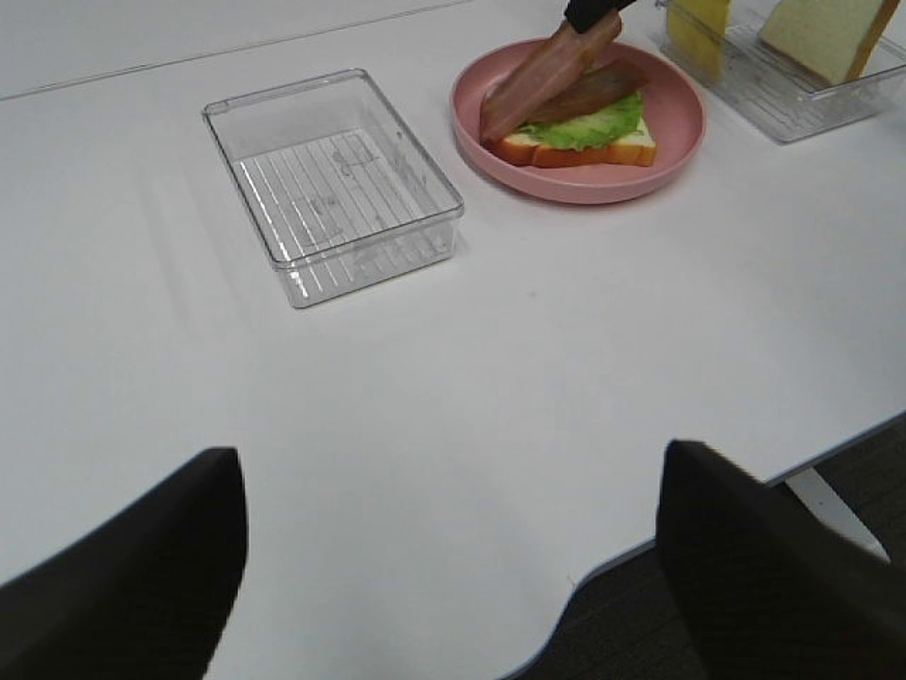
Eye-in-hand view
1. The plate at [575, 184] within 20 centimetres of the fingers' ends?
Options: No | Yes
No
